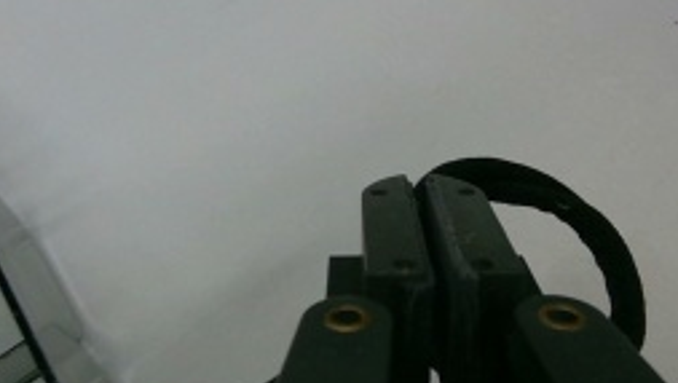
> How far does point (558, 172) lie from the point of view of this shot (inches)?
7.6 inches
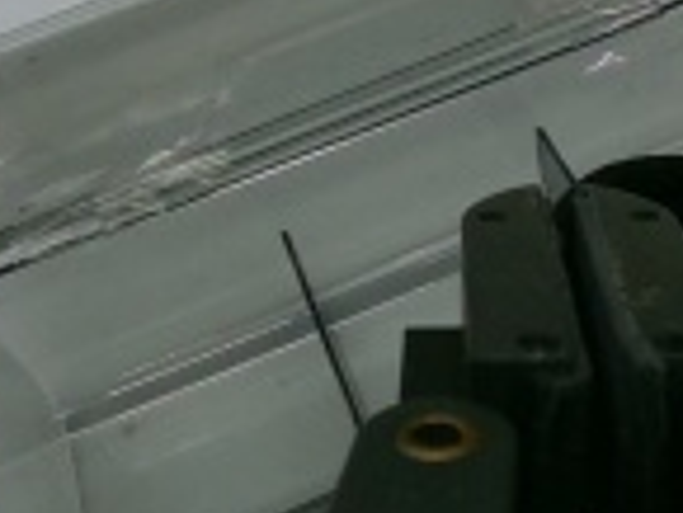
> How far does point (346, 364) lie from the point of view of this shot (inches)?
8.7 inches
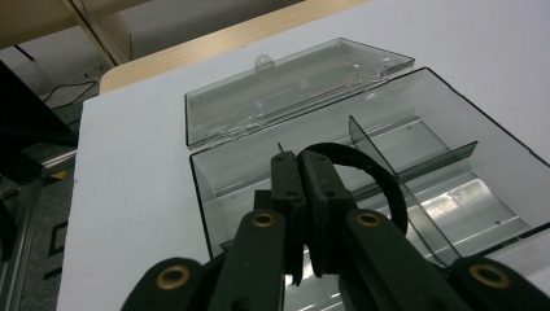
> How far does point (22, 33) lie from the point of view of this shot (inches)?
48.0 inches
